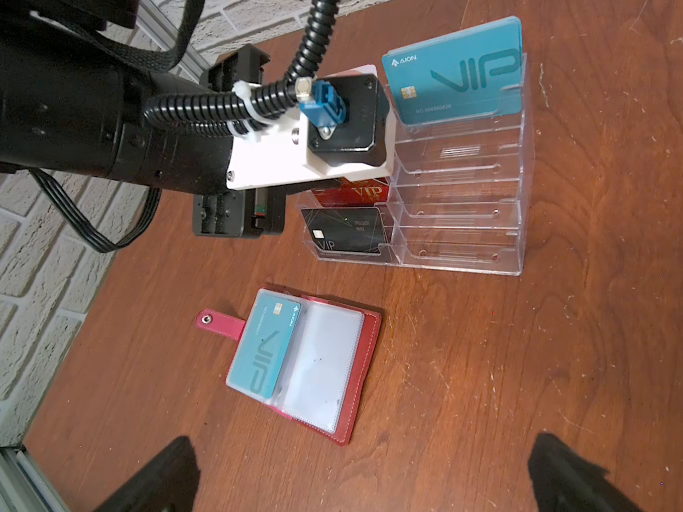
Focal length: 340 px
If the goal is to get the teal VIP card at (x=454, y=75) farther from the photo's vertical midline, should I tap its right or left side? -> left
Quick one, camera's view: which side of the teal VIP card at (x=454, y=75) is closer to the gripper, left or right? -> left
